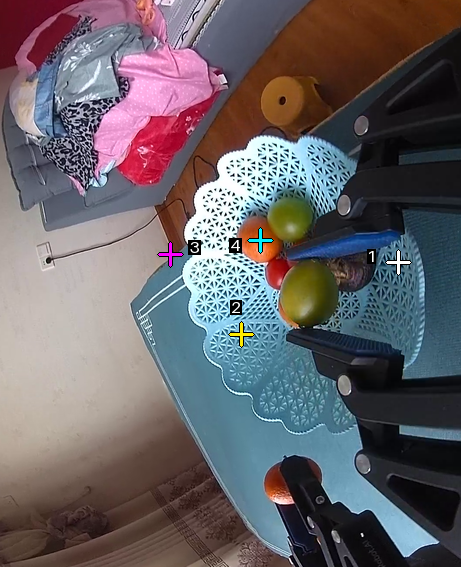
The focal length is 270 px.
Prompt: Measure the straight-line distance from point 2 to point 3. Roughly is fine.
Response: Approximately 1.59 m

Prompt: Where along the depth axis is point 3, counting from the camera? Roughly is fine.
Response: Approximately 1.77 m

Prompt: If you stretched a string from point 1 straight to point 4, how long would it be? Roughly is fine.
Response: Approximately 0.11 m

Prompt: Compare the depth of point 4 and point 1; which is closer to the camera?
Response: Point 1

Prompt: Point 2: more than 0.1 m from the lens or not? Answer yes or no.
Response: Yes

